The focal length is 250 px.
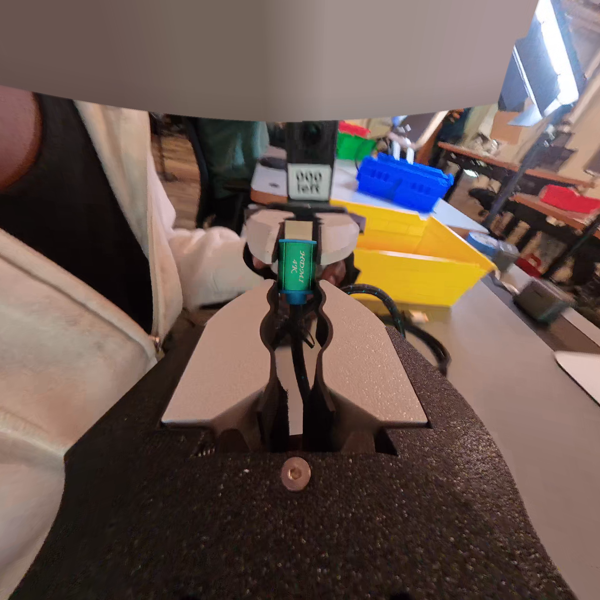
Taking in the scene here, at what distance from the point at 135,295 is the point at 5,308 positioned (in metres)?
0.10

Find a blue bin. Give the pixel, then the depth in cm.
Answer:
(402, 182), 81.7 cm

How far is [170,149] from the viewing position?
3.59m

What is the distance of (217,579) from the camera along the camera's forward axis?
0.04m

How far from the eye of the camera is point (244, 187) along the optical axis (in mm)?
934

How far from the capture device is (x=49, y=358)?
0.409ft

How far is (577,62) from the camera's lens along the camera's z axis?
60.0 cm

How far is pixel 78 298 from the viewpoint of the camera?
5.19 inches

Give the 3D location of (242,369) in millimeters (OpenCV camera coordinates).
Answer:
(-18, 21, 77)

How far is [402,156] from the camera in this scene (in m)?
1.21

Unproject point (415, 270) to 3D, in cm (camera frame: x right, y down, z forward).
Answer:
(18.3, -4.7, 39.7)

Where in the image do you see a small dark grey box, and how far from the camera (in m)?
(542, 303), 0.488 m

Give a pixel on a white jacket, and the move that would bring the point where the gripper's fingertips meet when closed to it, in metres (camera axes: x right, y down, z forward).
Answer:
[81,324], offset (-0.116, 0.022, -0.009)

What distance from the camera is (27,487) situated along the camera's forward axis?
11.6 centimetres

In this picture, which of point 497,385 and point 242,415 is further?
point 497,385

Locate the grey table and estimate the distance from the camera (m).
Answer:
(506, 406), 0.325 m

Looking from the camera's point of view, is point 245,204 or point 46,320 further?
point 245,204

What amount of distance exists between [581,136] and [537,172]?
3.74 m

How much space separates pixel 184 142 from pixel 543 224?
14.983ft

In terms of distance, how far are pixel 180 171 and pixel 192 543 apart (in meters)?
3.64

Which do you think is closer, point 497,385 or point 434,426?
point 434,426
